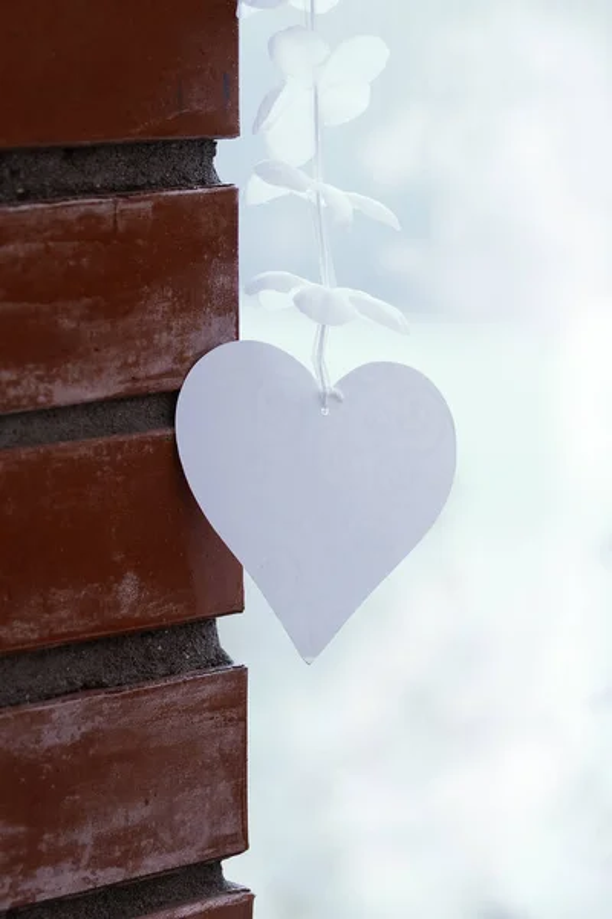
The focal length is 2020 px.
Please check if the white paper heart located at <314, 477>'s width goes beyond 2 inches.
Yes
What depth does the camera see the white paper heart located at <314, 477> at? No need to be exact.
24 inches
